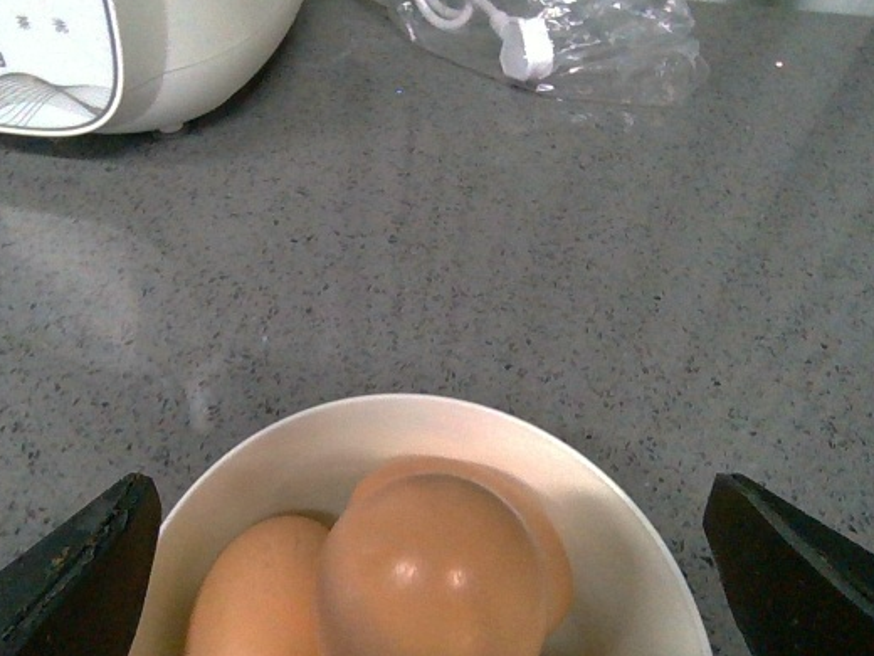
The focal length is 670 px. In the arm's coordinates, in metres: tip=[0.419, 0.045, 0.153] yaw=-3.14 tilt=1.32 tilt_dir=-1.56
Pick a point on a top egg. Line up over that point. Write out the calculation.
Top egg: at (414, 621)
Spot straight below the gripper: (417, 518)
Error right in the picture ≈ -0.001 m
Error up in the picture ≈ -0.013 m
Picture right, in the arm's axes = (cos(yaw), sin(yaw)) = (cos(-3.14), sin(-3.14)) = (-1.000, -0.002)
Picture up, in the arm's axes = (-sin(yaw), cos(yaw)) = (0.002, -1.000)
Move = error right × picture right + error up × picture up = -0.001 × (-1.000, -0.002) + (-0.013) × (0.002, -1.000) = (0.001, 0.013) m
Goal = tip + move = (0.419, 0.045) + (0.001, 0.013) = (0.420, 0.058) m
Distance to move = √(0.001² + 0.013²) = 0.013 m
Already lined up (within 0.02 m)? 0.013 < 0.02, so yes
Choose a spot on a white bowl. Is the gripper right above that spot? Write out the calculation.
White bowl: at (315, 444)
Spot straight below the gripper: (417, 518)
Error right in the picture ≈ -0.022 m
Error up in the picture ≈ 0.044 m
Picture right, in the arm's axes = (cos(yaw), sin(yaw)) = (cos(-3.14), sin(-3.14)) = (-1.000, -0.002)
Picture up, in the arm's axes = (-sin(yaw), cos(yaw)) = (0.002, -1.000)
Move = error right × picture right + error up × picture up = -0.022 × (-1.000, -0.002) + 0.044 × (0.002, -1.000) = (0.022, -0.044) m
Goal = tip + move = (0.419, 0.045) + (0.022, -0.044) = (0.441, 0.001) m
Distance to move = √(0.022² + (-0.044)²) = 0.049 m
Lined up (within 0.02 m)? 0.049 ≥ 0.02, so no
